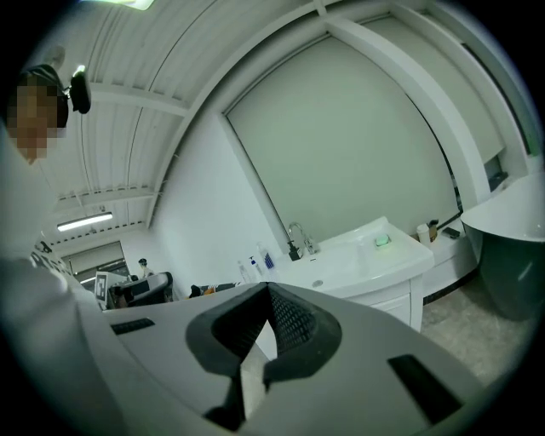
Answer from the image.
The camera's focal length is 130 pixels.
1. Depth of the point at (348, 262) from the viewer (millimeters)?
About 534 millimeters from the camera.
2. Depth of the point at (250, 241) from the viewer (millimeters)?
About 1174 millimeters from the camera.
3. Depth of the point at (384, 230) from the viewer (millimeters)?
About 565 millimeters from the camera.
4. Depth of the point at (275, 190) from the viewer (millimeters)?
About 1176 millimeters from the camera.
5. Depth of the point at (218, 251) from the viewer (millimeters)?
About 1469 millimeters from the camera.
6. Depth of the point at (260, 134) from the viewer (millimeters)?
About 1132 millimeters from the camera.
